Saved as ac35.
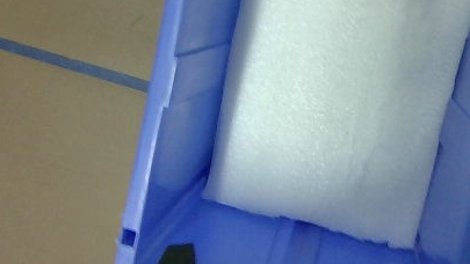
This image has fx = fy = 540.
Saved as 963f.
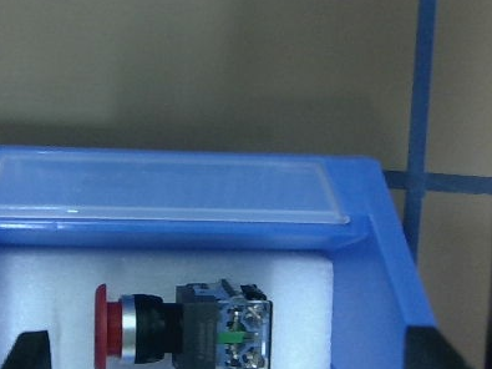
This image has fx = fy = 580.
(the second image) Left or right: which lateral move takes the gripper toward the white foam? Left.
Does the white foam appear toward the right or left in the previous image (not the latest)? Right.
